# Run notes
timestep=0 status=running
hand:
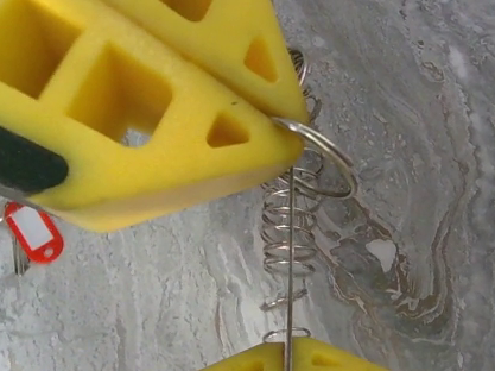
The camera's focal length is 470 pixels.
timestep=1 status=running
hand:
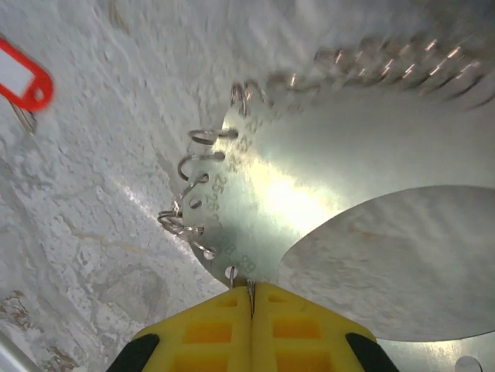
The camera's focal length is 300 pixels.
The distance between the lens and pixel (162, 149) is fourteen centimetres.
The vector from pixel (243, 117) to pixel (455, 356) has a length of fourteen centimetres.
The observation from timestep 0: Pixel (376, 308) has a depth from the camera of twenty-eight centimetres.
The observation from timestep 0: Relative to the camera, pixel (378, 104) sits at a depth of thirty-five centimetres.
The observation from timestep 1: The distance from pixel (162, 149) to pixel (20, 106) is seven centimetres.
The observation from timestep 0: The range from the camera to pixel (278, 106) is seven centimetres.
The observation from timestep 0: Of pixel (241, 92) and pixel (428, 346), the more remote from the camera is pixel (428, 346).
